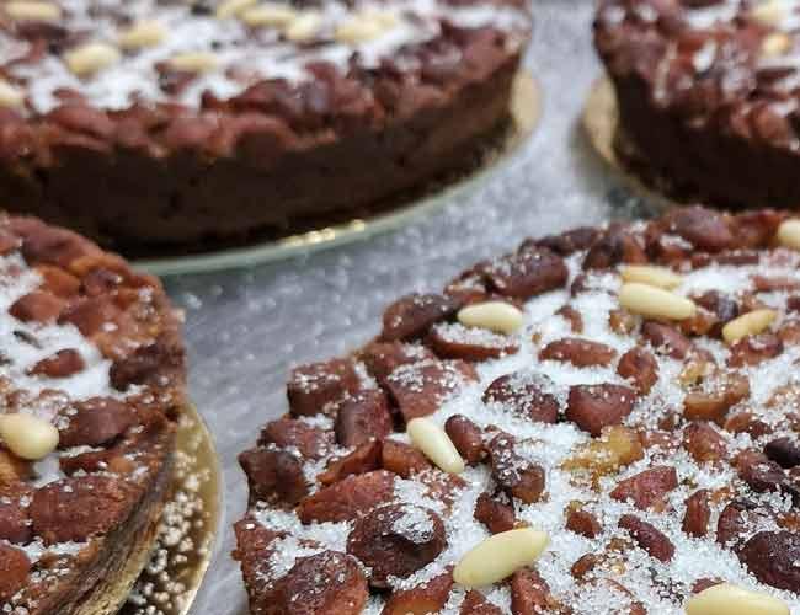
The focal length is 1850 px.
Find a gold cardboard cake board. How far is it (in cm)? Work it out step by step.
Pixel: (374, 222)
Edges: (145, 269), (540, 115)
Apparent span = √((540 − 145)² + (269 − 115)²) = 424 px
Actual span ≈ 9.2 cm
Distance = focal length × actual span / apparent span = 1850 × 9.2 / 424 = 40.1 cm
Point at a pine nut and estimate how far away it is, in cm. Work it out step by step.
Pixel: (500, 556)
Edges: (453, 578), (547, 534)
Apparent span = √((547 − 453)² + (578 − 534)²) = 104 px
Actual span ≈ 1.5 cm
Distance = focal length × actual span / apparent span = 1850 × 1.5 / 104 = 26.7 cm
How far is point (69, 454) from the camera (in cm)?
29.4
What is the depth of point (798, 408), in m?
0.299
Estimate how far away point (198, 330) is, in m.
0.380
